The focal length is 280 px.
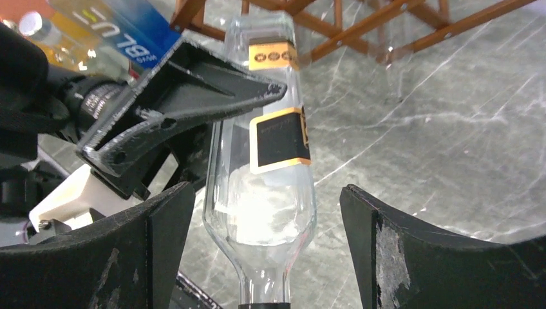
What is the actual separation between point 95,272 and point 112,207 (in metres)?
0.15

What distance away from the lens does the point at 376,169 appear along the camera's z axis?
18.20 inches

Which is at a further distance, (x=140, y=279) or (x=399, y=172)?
(x=399, y=172)

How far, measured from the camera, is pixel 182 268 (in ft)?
1.59

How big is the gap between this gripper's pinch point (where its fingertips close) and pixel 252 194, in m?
0.01

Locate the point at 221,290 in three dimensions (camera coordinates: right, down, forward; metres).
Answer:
(-0.094, 0.229, 0.466)

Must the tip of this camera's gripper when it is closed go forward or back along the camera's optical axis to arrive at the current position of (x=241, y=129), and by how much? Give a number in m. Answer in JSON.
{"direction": "forward", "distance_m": 0.033}

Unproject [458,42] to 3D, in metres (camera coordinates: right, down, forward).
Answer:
(0.314, -0.193, 0.481)

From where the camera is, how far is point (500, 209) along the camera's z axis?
1.373ft

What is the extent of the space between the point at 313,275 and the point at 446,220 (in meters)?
0.22

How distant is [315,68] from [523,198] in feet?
1.28

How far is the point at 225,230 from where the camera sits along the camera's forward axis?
0.16 metres

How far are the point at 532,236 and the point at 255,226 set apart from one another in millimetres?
468

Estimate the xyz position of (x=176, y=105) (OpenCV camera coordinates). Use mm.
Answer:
(-65, -30, 179)

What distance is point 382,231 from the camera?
8.8 cm

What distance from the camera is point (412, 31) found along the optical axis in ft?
1.43

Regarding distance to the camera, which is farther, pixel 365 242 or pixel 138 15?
pixel 138 15

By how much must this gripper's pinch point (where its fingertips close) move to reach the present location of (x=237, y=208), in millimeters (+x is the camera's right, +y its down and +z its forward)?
(-17, 12, 6)

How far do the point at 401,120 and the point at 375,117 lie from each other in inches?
1.70

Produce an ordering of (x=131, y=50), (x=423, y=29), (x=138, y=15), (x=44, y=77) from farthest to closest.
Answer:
(x=423, y=29) → (x=131, y=50) → (x=138, y=15) → (x=44, y=77)

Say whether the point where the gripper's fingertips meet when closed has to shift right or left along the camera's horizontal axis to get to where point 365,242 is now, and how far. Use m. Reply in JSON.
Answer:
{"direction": "right", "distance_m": 0.039}

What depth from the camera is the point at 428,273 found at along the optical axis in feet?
0.20

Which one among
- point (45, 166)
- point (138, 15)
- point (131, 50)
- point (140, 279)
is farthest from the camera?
point (45, 166)

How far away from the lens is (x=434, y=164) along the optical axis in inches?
17.64

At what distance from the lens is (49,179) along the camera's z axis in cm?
53.9

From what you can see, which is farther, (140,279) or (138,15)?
(138,15)

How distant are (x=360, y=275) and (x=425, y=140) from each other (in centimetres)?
40.9
